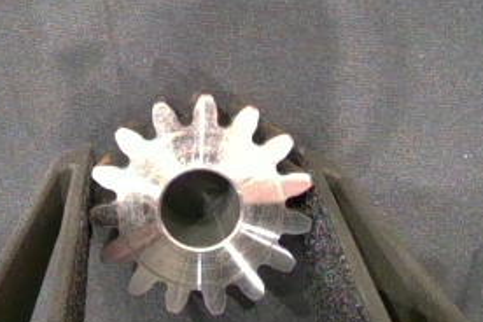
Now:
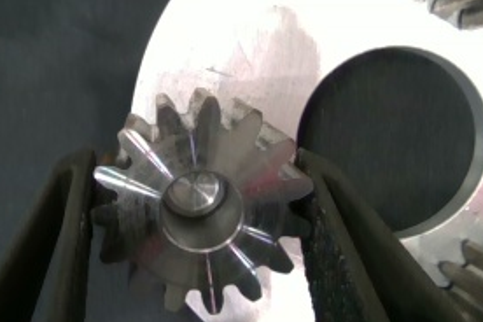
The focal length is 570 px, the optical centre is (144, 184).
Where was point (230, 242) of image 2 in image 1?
moved
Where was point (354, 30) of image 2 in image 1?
out of view
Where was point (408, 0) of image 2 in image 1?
out of view
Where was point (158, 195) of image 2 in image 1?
moved
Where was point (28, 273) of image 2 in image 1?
on the gripper
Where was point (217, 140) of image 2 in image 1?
moved
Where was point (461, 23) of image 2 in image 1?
out of view
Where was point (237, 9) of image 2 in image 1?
out of view
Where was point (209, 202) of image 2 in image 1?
moved
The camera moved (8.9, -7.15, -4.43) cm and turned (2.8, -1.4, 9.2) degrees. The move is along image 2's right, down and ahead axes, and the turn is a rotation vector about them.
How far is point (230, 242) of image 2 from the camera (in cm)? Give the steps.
Same point in image 1: it moved, so can't triangulate
Depth by eye ≈ 11.0 cm
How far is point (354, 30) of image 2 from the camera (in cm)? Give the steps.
Same point in image 1: out of view, so can't triangulate
Depth by eye ≈ 14.4 cm
